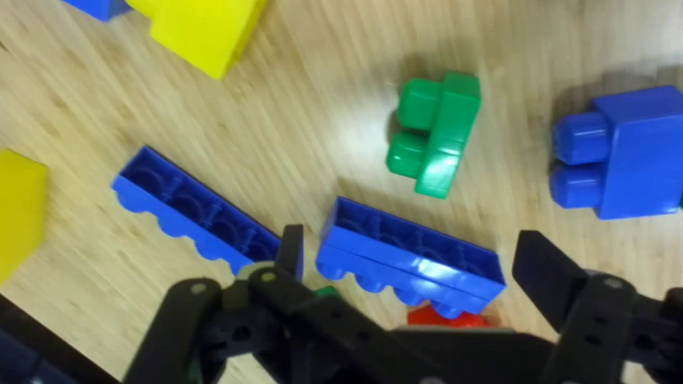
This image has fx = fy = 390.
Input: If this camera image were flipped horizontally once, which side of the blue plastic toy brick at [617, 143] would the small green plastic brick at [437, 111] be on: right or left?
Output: Right.
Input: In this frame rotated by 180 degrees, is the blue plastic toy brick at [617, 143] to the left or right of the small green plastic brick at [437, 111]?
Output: Left.
